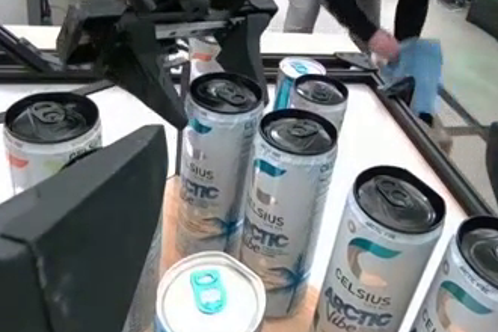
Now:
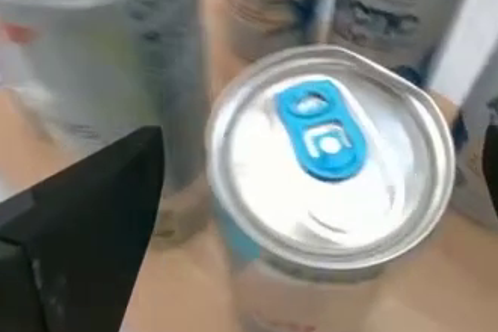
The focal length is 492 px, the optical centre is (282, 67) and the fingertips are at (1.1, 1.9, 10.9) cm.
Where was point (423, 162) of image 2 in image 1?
[253, 307]
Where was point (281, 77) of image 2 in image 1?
[195, 266]
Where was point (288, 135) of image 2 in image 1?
[193, 292]
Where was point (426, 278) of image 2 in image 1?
out of view
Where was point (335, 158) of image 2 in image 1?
[212, 304]
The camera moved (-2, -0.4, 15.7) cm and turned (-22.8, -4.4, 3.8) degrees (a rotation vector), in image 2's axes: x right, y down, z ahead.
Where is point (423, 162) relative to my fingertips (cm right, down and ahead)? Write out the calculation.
Same point in image 1: (253, 307)
Lens distortion: small
Without the rotation = (253, 307) rotated by (22.8, 4.4, -3.8) degrees = (300, 95)
Shift in x = 300 - 423 = -123 px
Pixels from centre = 300 - 282 = 18 px
Depth = (focal length * move right - pixels from centre * move ahead) / shift = (492 * (-2) - 18 * 15.7) / (-123) = (-984 - 282.6) / (-123) = -1266.6 / (-123) = 10.3 cm
Right of the camera = (x - centre x) * depth / focal length = (423 - 282) * 10.3 / 492 = 3.0 cm
Down from the camera = (y - centre y) * depth / focal length = (162 - 67) * 10.3 / 492 = 2.0 cm
Offset = (right, down, depth) - fingertips = (3.0, 2.0, 10.3) - (1.1, 1.9, 10.9) = (1.9, 0.1, -0.6) cm
Between the fingers? yes
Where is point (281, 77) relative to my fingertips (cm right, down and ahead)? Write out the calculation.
Same point in image 1: (195, 266)
Lens distortion: small
Without the rotation = (195, 266) rotated by (22.8, 4.4, -3.8) degrees = (245, 63)
Shift in x = 245 - 281 = -36 px
Pixels from centre = 245 - 282 = -37 px
Depth = (focal length * move right - pixels from centre * move ahead) / shift = (492 * (-2) - (-37) * 15.7) / (-36) = (-984 - (-580.9)) / (-36) = -403.1 / (-36) = 11.2 cm
Right of the camera = (x - centre x) * depth / focal length = (281 - 282) * 11.2 / 492 = 0.0 cm
Down from the camera = (y - centre y) * depth / focal length = (77 - 67) * 11.2 / 492 = 0.2 cm
Offset = (right, down, depth) - fingertips = (0.0, 0.2, 11.2) - (1.1, 1.9, 10.9) = (-1.1, -1.7, 0.3) cm
Between the fingers? maybe
